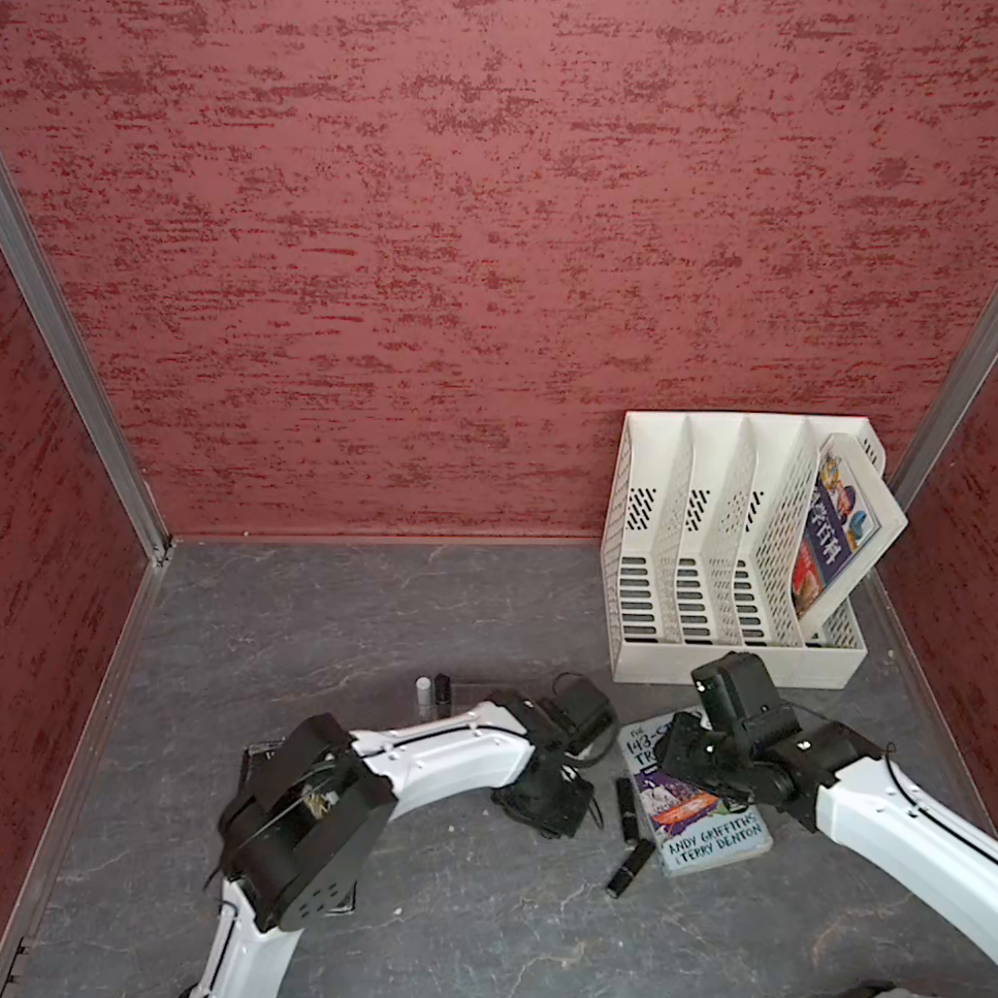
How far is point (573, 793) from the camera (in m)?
0.827
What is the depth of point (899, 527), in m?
0.926
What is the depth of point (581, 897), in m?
0.872
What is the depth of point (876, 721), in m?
1.029
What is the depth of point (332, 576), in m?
1.194
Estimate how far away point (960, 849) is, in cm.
49.6
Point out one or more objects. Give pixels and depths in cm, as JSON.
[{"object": "black lipstick", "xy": [617, 883], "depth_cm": 87.2}, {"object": "colourful book in rack", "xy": [844, 518], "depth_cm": 97.0}, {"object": "white file organizer rack", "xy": [698, 538], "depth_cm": 119.0}]
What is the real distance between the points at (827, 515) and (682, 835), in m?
0.477
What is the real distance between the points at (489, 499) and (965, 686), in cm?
74.0
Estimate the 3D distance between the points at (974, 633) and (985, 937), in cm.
67.8
